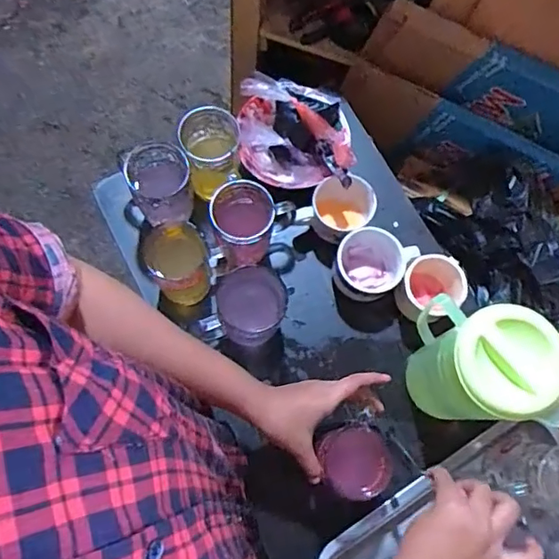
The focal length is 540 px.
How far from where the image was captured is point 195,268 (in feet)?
1.995

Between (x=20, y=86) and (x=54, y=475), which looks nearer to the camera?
(x=54, y=475)

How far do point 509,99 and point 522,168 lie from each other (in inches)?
5.04

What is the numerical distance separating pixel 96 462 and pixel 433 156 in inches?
30.97

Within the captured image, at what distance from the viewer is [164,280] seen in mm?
612

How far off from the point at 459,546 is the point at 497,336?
0.190m

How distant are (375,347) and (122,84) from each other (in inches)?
55.08

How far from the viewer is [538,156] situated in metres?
0.856

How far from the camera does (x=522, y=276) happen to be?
765 mm

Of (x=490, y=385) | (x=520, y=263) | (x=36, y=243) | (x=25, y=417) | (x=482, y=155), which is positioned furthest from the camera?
(x=482, y=155)

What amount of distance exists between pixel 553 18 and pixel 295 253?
44.2cm

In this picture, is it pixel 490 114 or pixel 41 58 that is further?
pixel 41 58

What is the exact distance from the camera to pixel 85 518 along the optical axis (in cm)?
24.8

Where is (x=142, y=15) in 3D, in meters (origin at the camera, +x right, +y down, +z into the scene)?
(-0.459, -0.886, 1.807)

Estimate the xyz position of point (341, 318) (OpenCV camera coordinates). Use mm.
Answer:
(84, 53, 733)

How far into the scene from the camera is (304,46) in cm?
89.2

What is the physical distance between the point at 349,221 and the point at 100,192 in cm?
35.6

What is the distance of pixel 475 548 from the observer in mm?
443

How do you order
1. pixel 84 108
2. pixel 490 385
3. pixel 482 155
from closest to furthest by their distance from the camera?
1. pixel 490 385
2. pixel 482 155
3. pixel 84 108

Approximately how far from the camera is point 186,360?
1.691 feet

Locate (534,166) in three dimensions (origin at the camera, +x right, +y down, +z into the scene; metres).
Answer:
(0.411, -0.181, 0.866)

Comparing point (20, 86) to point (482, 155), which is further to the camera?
point (20, 86)

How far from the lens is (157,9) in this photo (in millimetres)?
1821
